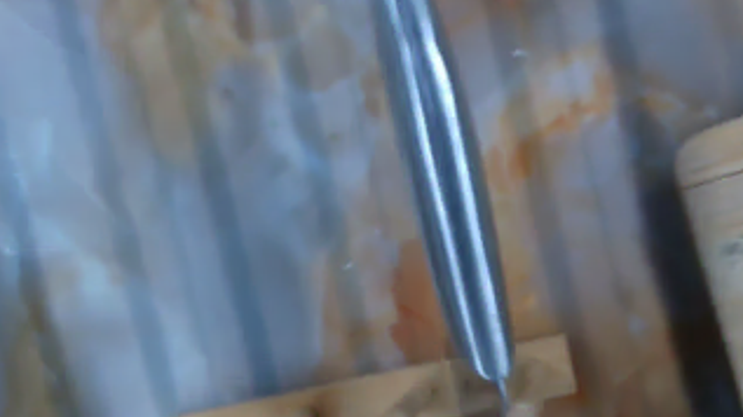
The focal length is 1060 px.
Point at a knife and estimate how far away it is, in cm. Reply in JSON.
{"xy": [427, 111], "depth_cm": 30.1}
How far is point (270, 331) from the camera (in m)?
0.41
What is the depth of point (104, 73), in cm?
40.9
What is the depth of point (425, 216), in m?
0.31
